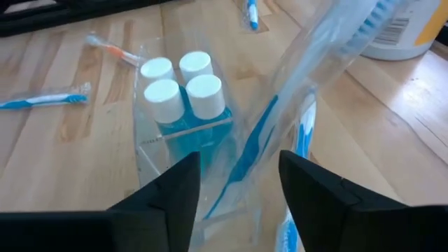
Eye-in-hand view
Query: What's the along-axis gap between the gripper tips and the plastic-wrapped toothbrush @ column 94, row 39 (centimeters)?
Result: 32.3 cm from the fingertips.
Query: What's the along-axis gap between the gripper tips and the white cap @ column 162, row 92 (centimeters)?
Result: 4.4 cm from the fingertips.
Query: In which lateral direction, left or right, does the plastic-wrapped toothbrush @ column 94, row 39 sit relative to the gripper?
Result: That's left.
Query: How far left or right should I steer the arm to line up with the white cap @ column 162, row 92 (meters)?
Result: Looks like 0.048 m to the left.
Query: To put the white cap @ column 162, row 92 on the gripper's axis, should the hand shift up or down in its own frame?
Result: It's up.
